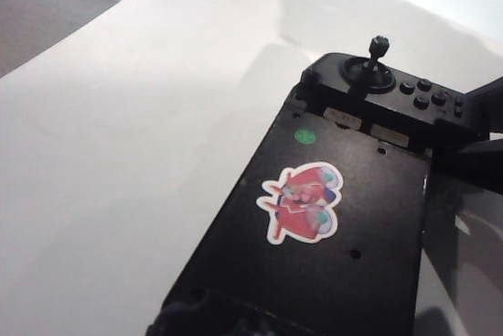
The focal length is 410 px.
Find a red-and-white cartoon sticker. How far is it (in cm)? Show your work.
Pixel: (305, 192)
Edges: (257, 204), (338, 202)
Apparent size = sqrt((338 - 257)**2 + (204 - 202)**2) = 81 px
True size ~ 3.5 cm
Depth = focal length * true size / apparent size = 410 * 3.5 / 81 = 17.7 cm
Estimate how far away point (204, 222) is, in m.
0.184
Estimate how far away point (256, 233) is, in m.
0.153
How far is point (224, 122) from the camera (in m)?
0.230
